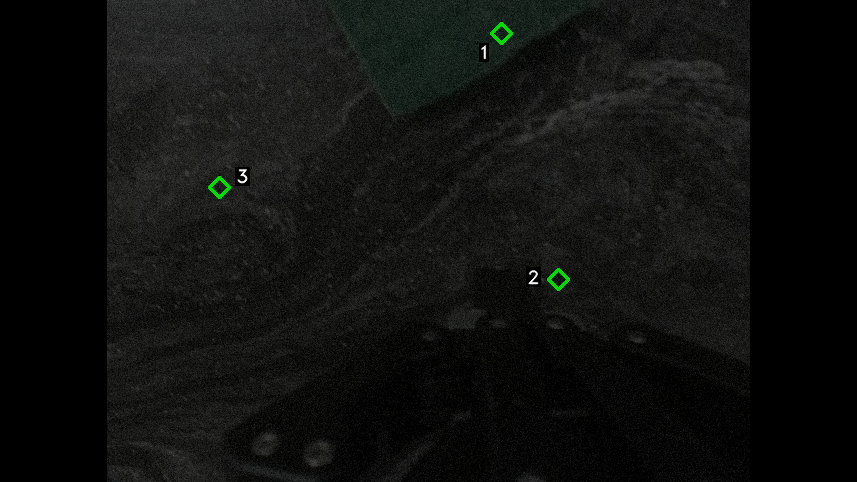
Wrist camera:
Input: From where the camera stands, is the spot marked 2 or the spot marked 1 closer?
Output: The spot marked 1
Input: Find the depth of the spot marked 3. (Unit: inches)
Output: 8.2 inches
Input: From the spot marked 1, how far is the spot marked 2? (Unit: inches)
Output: 4.1 inches
